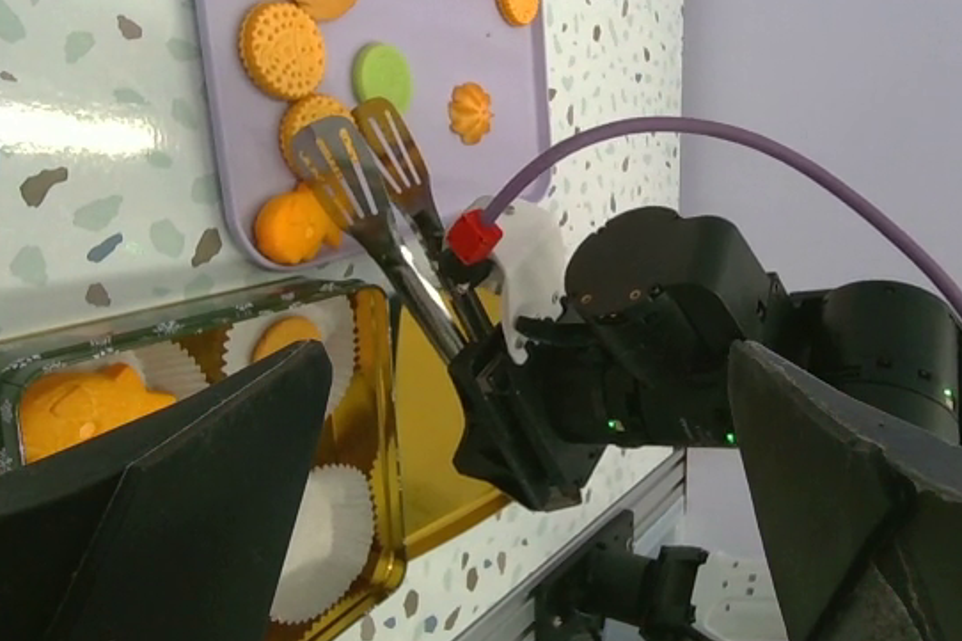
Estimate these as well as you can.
- Left or right: which way does the purple tray located at (448, 25) travel to reach the orange cookie located at (281, 39) in this shot?
- left
- In what sideways direction, relative to this photo, does the green cookie located at (380, 75) have to be moved to line up with the gripper?
- right
